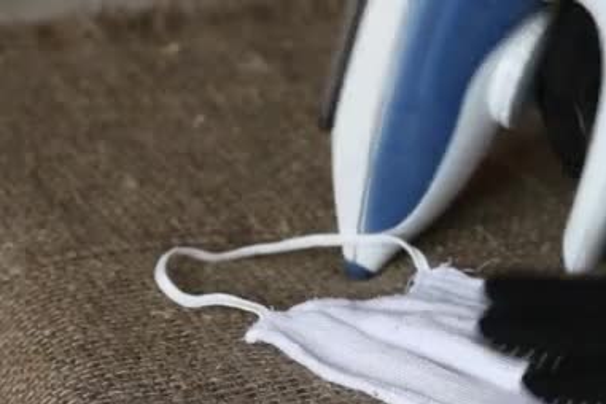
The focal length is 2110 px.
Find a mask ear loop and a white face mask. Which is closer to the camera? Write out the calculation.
Mask ear loop: pixel (263, 250), depth: about 72.9 cm
White face mask: pixel (479, 380), depth: about 65.6 cm
Comparison: 65.6 < 72.9
Closer: white face mask
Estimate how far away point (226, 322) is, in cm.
68.6
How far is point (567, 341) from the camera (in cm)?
64.7
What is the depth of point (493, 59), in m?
0.716
